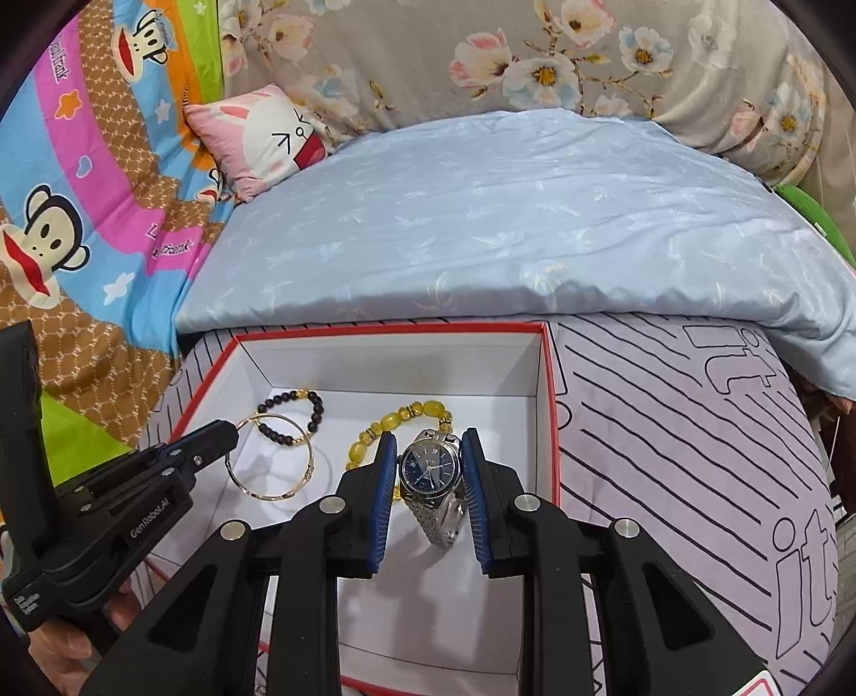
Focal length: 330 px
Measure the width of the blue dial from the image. about 1.9 cm
